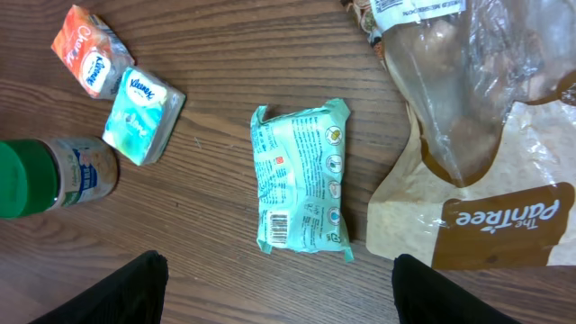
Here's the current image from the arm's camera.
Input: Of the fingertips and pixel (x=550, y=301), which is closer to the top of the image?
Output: The fingertips are closer to the top edge than pixel (x=550, y=301).
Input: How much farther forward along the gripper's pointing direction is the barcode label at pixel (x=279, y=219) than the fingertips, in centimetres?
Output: About 12 centimetres.
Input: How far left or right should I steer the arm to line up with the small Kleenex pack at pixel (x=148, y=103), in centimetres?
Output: 12 centimetres left.
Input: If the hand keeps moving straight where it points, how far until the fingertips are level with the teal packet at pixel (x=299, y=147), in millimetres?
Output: About 118 millimetres.
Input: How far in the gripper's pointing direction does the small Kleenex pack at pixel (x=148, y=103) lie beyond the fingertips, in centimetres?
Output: About 17 centimetres.
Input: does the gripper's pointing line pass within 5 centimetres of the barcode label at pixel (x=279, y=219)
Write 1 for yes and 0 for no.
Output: 0
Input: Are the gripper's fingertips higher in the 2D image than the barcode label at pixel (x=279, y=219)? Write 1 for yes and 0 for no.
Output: 0.
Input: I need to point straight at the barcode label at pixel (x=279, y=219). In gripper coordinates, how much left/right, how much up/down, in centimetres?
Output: 1 centimetre left; 6 centimetres down.
